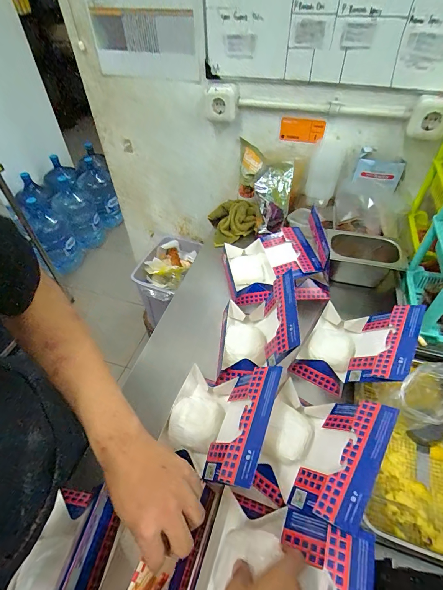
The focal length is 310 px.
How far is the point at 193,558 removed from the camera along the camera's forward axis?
416 mm

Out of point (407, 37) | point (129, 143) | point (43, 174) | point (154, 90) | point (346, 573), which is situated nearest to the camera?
point (346, 573)

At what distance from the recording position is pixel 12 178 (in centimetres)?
195.9

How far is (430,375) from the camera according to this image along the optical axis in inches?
19.11

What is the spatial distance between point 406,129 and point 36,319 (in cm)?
83.6

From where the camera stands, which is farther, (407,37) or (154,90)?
(154,90)

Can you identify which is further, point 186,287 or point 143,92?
point 186,287

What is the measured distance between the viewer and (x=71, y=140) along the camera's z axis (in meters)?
2.231

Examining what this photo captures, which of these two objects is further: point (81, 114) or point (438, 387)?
point (81, 114)

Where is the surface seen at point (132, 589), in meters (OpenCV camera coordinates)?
(-0.087, 0.291, 0.301)

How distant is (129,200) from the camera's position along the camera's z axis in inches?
47.02

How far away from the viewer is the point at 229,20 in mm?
701

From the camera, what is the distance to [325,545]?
36.6cm

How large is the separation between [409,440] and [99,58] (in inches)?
46.24

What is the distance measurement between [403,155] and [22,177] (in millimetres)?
2151

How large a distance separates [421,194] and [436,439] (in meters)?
0.576

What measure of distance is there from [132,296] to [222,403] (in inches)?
81.35

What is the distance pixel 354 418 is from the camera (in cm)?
44.9

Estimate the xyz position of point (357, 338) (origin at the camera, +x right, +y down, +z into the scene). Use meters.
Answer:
(0.300, 0.096, 0.672)

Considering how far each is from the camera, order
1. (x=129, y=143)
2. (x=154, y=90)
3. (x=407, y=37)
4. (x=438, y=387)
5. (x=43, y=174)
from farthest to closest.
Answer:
(x=43, y=174)
(x=129, y=143)
(x=154, y=90)
(x=407, y=37)
(x=438, y=387)

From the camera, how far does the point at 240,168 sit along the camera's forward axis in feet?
2.930

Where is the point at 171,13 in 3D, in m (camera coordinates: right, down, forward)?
(-0.122, -0.680, 0.737)

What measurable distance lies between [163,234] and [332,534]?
1.091 metres
